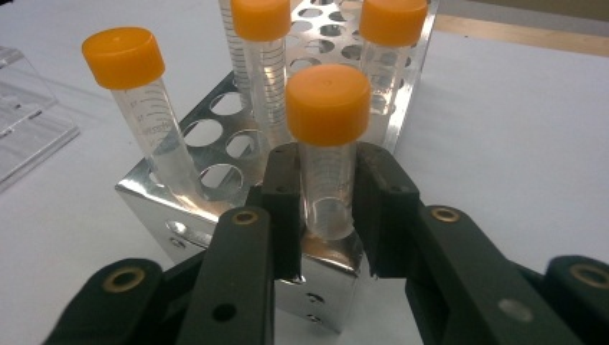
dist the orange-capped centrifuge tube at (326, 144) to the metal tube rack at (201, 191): 71 millimetres.
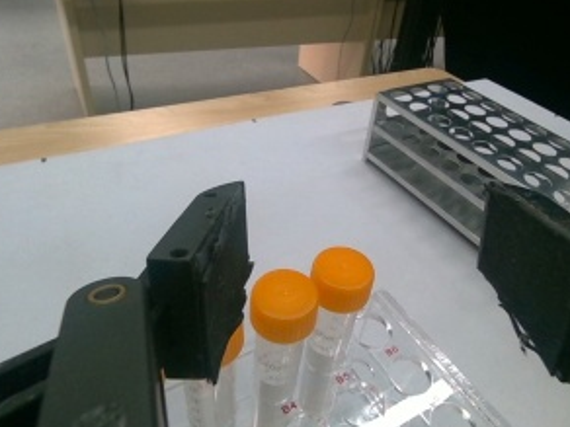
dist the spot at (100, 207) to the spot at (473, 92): 343 millimetres.
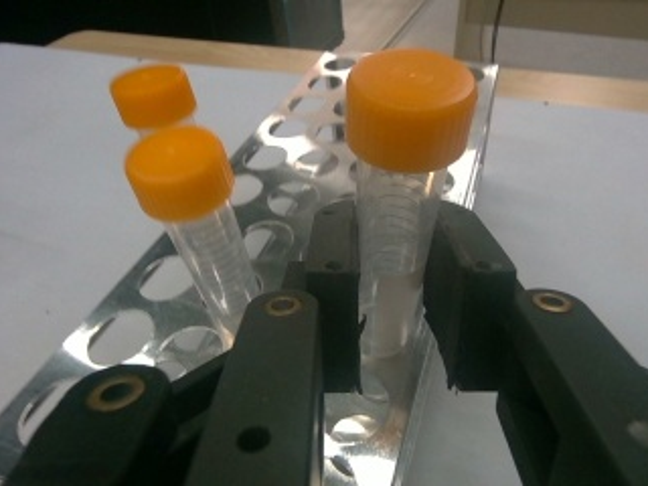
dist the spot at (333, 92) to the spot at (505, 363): 184 millimetres.
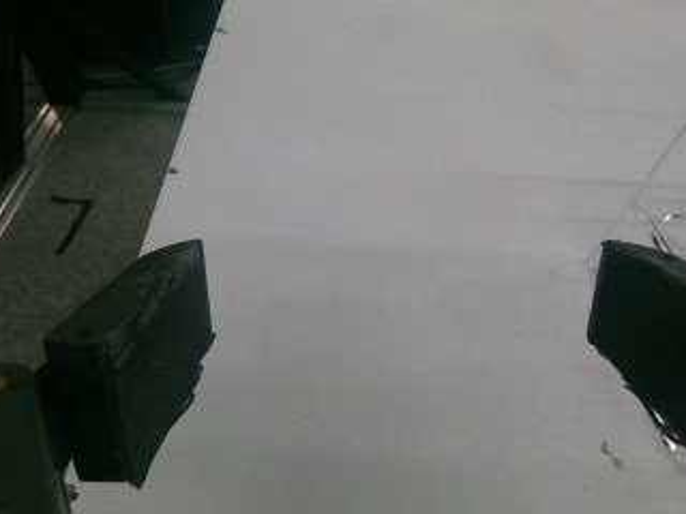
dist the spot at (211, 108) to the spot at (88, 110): 1335 millimetres.
